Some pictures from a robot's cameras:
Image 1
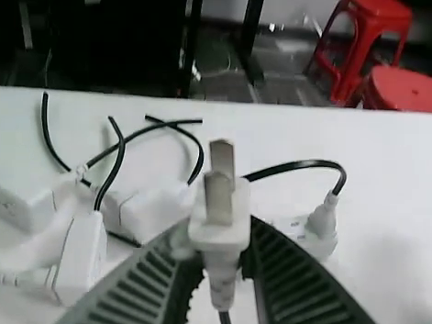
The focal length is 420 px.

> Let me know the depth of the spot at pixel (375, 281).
31.7 cm
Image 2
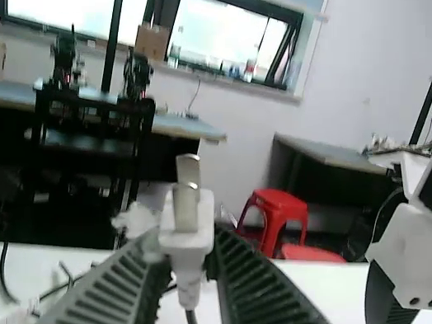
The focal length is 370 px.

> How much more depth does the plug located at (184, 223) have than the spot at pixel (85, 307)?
2.4 cm
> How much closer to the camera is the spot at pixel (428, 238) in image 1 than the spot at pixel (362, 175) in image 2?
160.1 cm
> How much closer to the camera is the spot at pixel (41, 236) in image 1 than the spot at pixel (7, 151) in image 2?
91.7 cm
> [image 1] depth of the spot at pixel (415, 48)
181.5 cm
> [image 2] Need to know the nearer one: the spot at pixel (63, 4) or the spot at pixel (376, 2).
The spot at pixel (63, 4)
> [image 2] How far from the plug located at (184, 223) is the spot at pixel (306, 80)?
187.0 cm
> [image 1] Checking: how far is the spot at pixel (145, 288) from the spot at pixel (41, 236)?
20.7 cm
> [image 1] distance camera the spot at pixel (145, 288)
9.7 cm
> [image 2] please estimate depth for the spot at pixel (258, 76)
185.6 cm
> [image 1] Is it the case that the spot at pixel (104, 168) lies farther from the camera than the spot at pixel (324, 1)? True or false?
False
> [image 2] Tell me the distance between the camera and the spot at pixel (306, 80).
187.6 cm
